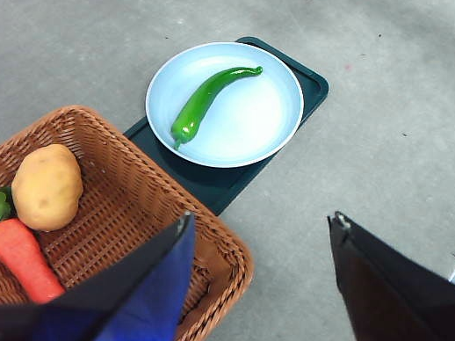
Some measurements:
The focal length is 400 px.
### Should someone push the green pepper at (185, 125) rightward, as the camera sees it, to bring it within the gripper's reach?
yes

### If this photo were rotated 90 degrees clockwise, would the green pepper at (185, 125) end up above or below the potato?
below

### Relative to the carrot, is a rightward gripper move in the camera view a move toward or away from it?
away from

### After a horizontal flip of this photo, the potato would be on which side of the gripper: left or right?
right

